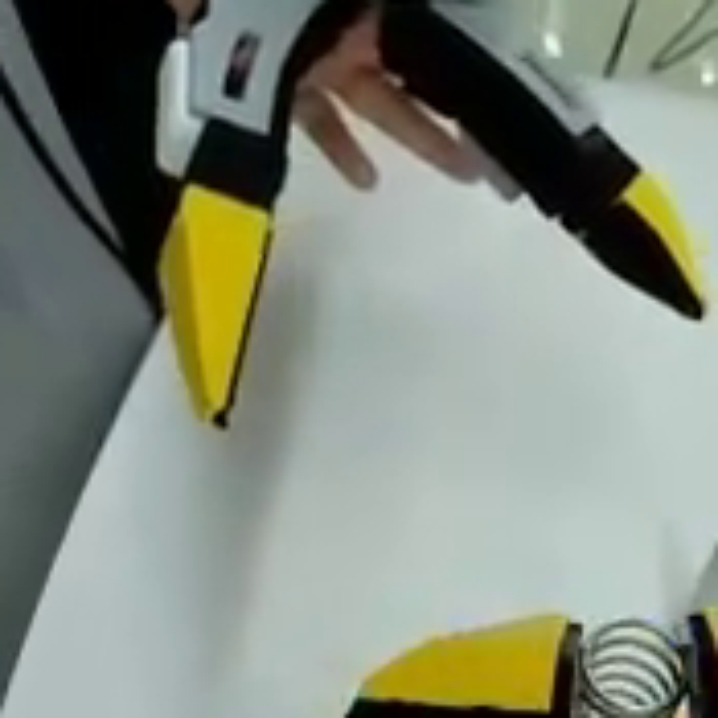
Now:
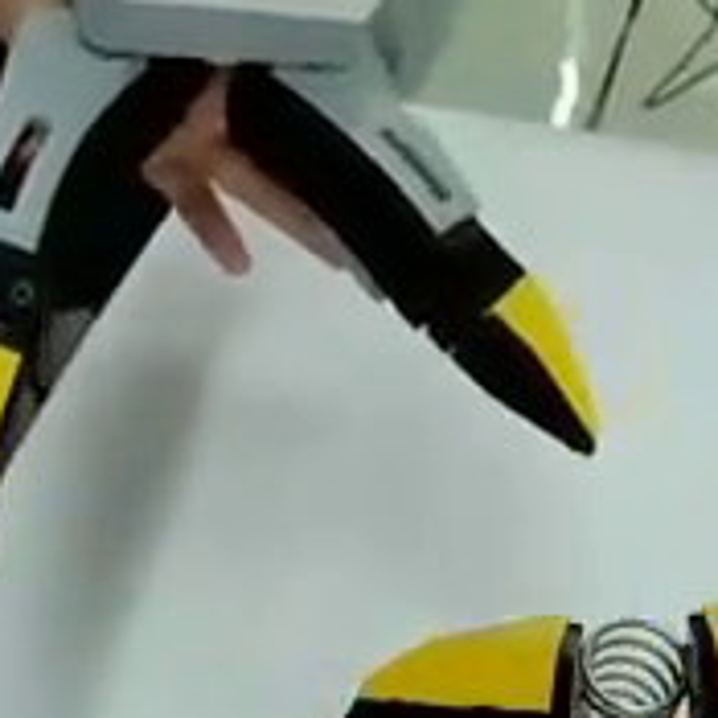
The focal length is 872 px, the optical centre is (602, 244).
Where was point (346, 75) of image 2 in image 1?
[492, 8]
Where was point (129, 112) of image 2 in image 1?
[314, 31]
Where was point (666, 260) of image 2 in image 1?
[704, 190]
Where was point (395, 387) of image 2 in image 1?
[486, 292]
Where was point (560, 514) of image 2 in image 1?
[639, 391]
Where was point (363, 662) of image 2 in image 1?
[488, 511]
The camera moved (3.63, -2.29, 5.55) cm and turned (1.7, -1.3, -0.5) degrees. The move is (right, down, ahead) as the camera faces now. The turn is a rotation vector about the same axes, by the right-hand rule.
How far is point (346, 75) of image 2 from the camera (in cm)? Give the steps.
Match in image 1: (492, 8)
Lens distortion: too large to triangulate
Estimated depth ≈ 22.9 cm
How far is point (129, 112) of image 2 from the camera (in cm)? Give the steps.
Match in image 1: (314, 31)
Lens distortion: too large to triangulate
Estimated depth ≈ 18.4 cm
